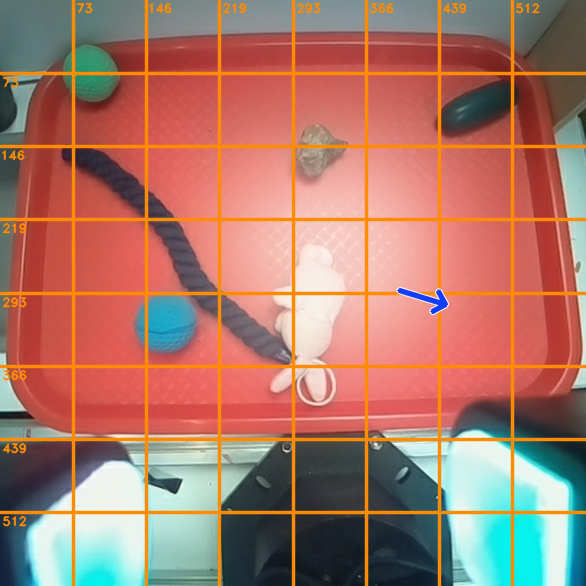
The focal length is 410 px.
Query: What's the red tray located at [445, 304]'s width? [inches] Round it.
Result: 16 inches
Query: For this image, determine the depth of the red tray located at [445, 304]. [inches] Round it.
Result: 12 inches
